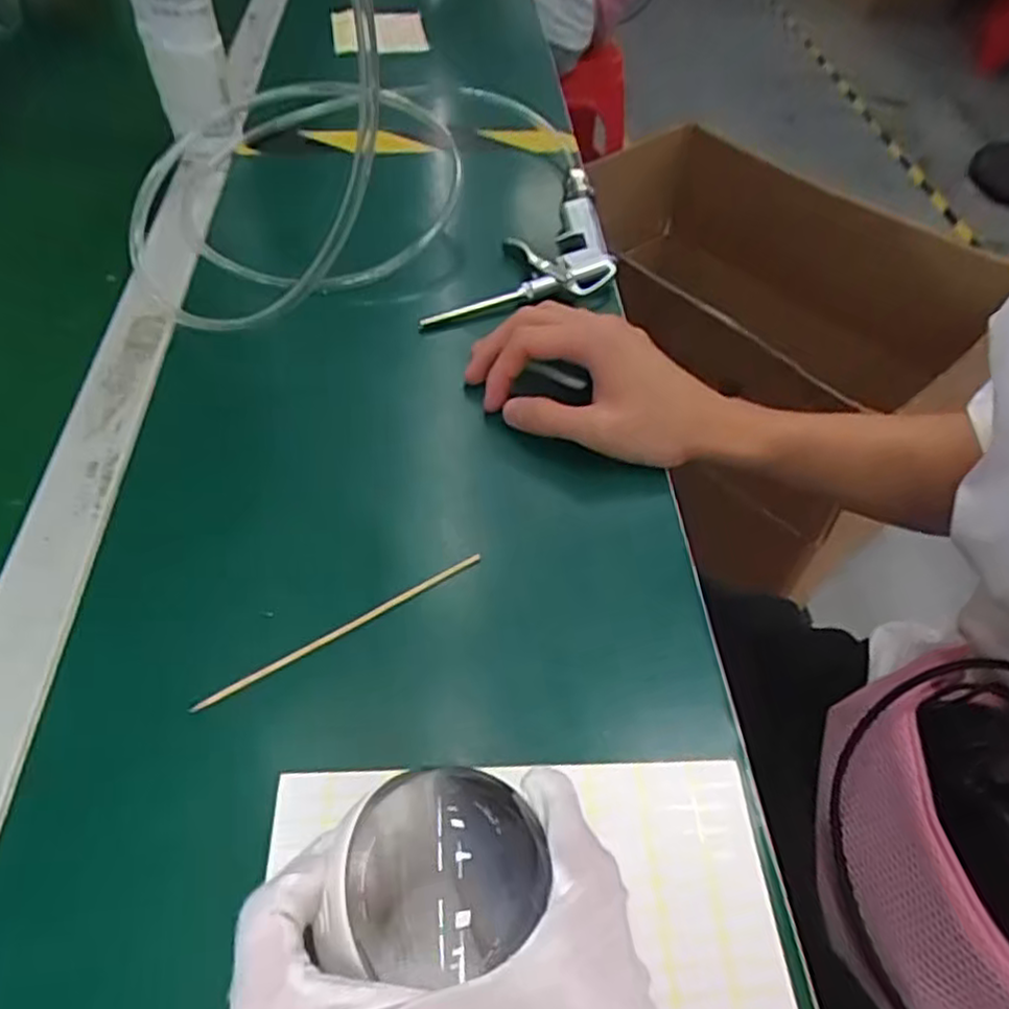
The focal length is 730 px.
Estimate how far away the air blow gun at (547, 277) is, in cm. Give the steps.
Edges: (583, 169), (420, 332)
Physical size ≈ 16.5 cm
Apparent size = √((583 - 420)² + (332 - 169)²) = 231 px
Depth = focal length × physical size / apparent size = 730 × 16.5 / 231 = 52.1 cm
